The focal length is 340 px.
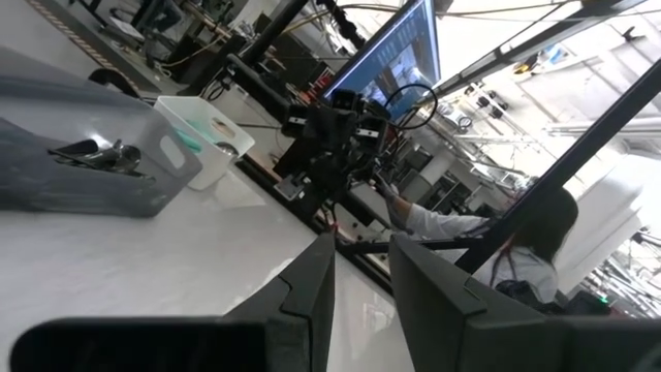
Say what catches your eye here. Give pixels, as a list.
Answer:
- seated person (527, 248)

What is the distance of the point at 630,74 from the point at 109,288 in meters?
3.721

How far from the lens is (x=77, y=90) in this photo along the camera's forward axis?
42.4cm

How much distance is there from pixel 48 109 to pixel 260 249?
328 mm

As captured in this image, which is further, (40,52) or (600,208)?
(600,208)

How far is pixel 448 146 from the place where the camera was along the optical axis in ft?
14.538

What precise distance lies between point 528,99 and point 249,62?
159.79 inches

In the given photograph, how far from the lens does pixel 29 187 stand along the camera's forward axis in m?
0.274

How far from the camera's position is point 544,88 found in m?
3.628

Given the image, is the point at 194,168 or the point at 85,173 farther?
the point at 194,168

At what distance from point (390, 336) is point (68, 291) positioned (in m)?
0.467

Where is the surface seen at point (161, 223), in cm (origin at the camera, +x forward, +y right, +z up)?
(39.9, -20.6, -4.2)

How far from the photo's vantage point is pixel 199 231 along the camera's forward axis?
0.438m

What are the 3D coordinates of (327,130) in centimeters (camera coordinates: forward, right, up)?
(54.5, -0.9, 9.4)

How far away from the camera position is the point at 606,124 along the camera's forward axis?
70.9cm

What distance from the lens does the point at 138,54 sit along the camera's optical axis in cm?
396.6

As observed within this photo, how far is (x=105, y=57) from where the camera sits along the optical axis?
3.198 m

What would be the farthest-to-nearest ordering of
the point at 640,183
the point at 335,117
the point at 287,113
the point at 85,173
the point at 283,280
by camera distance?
the point at 640,183 > the point at 287,113 > the point at 335,117 > the point at 85,173 > the point at 283,280
